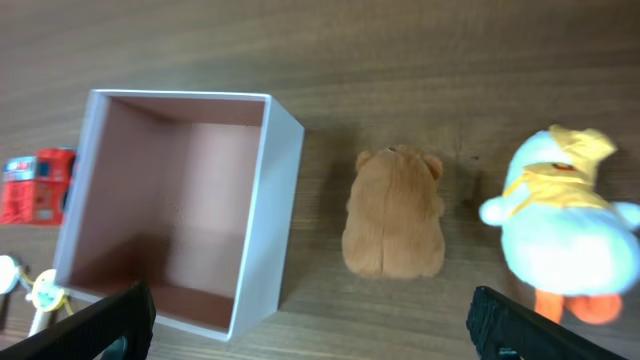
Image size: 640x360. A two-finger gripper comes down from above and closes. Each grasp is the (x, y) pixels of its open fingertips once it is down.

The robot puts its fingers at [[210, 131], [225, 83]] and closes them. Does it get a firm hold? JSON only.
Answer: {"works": true}

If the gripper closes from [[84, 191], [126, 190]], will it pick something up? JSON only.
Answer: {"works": true}

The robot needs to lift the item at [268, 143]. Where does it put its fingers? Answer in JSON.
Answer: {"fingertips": [[196, 126], [204, 86]]}

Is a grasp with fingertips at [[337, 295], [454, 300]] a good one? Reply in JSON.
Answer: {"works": false, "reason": "misses"}

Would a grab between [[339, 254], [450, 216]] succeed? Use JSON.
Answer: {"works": true}

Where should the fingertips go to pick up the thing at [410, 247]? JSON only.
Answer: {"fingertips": [[336, 211], [453, 211]]}

